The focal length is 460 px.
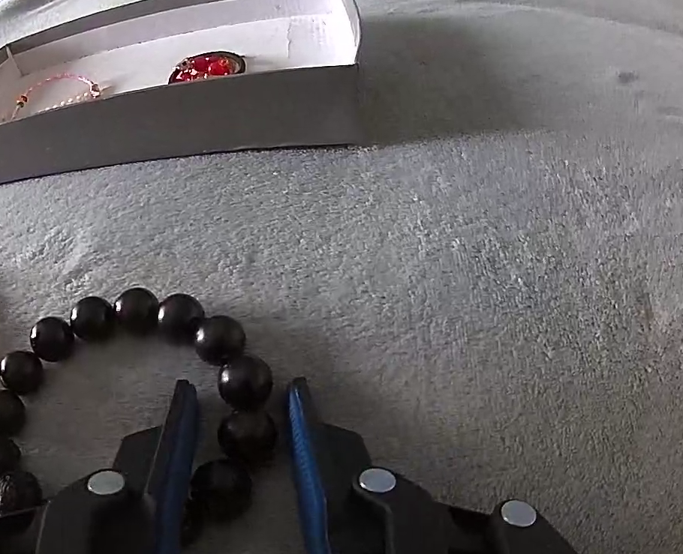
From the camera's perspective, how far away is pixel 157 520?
65 millimetres

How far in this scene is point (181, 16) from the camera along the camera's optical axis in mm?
301

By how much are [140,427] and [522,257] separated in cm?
12.9

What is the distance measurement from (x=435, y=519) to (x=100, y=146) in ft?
0.64

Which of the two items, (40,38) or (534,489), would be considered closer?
(534,489)

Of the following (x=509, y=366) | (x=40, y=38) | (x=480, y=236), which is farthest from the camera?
(x=40, y=38)

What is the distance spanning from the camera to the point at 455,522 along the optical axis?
7.1 centimetres

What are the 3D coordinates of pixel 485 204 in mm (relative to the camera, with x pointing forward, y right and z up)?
(166, 55, 27)

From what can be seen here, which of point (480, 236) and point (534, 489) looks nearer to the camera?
point (534, 489)

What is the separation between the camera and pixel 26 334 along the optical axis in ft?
0.42

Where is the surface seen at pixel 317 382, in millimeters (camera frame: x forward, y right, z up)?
(120, -6, -28)

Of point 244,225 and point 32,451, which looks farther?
point 244,225

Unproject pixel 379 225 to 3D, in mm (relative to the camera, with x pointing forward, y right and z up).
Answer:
(160, 13, 18)

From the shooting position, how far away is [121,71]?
0.27 meters

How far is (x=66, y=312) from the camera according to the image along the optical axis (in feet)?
0.45

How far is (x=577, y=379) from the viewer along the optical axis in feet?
0.39

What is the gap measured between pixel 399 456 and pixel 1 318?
0.470 ft

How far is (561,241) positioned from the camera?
153 millimetres

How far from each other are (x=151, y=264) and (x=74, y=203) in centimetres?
6.3

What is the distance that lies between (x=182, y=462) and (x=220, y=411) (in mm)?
31

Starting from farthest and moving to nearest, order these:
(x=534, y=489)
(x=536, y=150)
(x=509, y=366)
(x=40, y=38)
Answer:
(x=40, y=38) > (x=536, y=150) > (x=509, y=366) > (x=534, y=489)

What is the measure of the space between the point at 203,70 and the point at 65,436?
0.21 m

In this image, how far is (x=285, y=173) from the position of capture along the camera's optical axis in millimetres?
182
